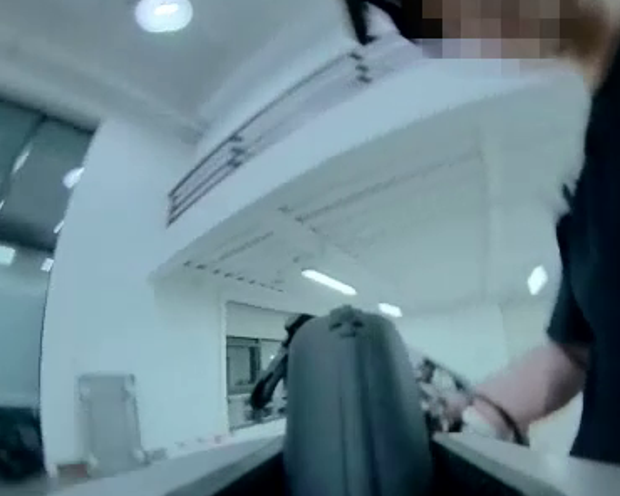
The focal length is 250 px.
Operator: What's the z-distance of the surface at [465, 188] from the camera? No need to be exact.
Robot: About 196 cm.
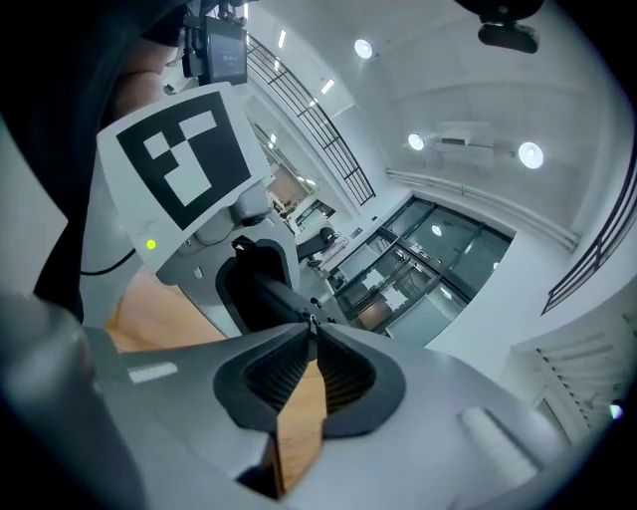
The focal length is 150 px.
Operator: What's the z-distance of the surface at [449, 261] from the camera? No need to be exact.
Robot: About 277 cm.
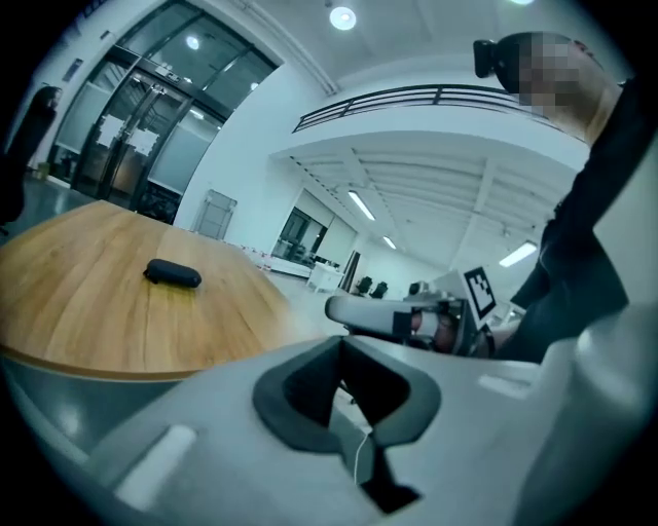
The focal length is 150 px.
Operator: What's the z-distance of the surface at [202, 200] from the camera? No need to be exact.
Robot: About 226 cm.
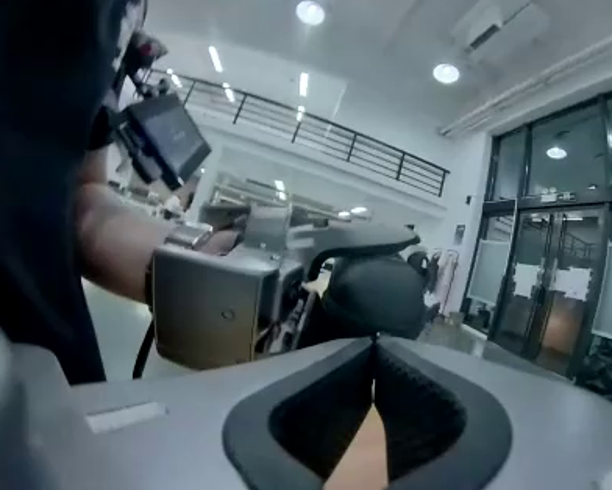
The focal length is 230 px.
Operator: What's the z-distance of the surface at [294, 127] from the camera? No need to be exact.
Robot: About 457 cm.
